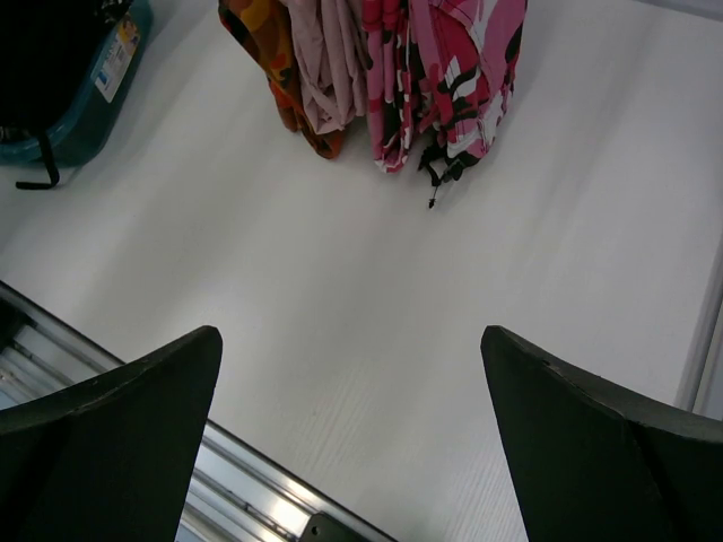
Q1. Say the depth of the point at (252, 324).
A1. 485 mm.

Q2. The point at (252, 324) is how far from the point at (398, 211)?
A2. 207 mm.

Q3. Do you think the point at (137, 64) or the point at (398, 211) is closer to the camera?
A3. The point at (398, 211).

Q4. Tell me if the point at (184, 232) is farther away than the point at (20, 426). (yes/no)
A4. Yes.

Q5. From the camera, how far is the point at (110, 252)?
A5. 541 mm.

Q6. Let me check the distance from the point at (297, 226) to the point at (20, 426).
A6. 458 mm.

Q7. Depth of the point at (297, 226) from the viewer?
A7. 519 mm.

